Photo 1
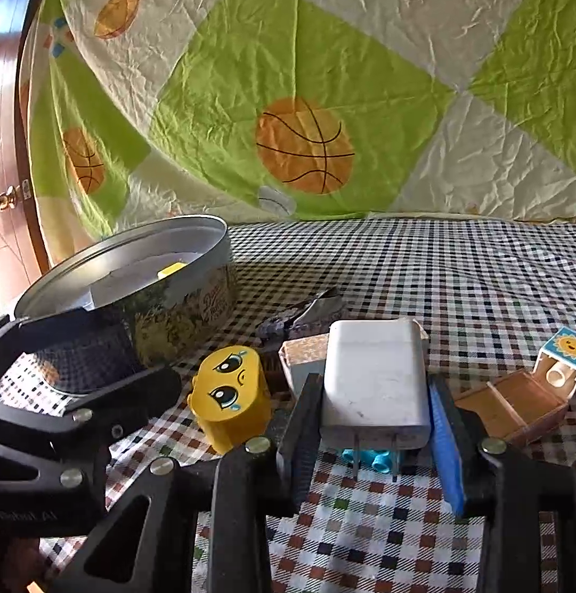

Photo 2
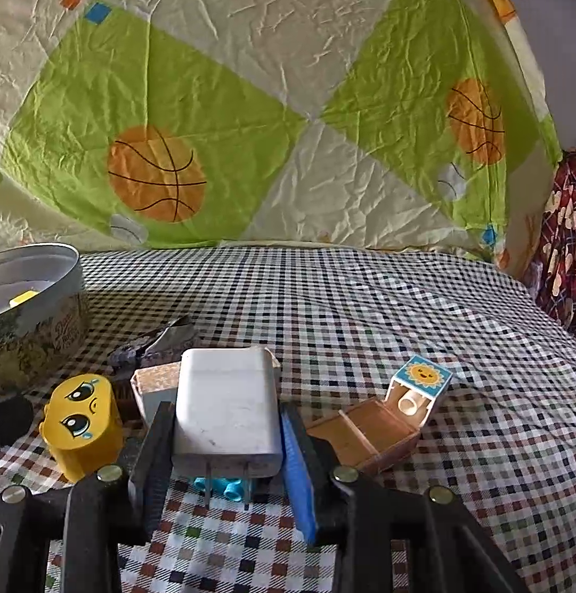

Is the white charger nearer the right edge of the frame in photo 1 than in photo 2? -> yes
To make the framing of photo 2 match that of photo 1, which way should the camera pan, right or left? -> left
